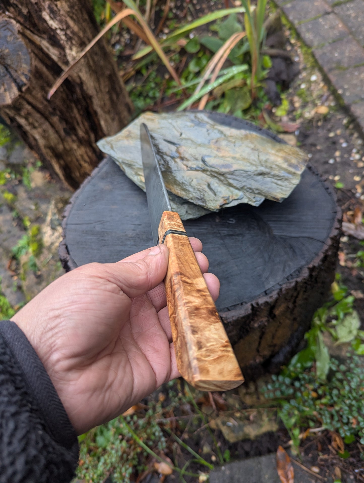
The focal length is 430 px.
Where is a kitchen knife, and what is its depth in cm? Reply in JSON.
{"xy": [186, 292], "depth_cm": 29.7}
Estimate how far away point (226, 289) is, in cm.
40.0
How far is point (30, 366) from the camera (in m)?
0.301
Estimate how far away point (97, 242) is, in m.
0.434
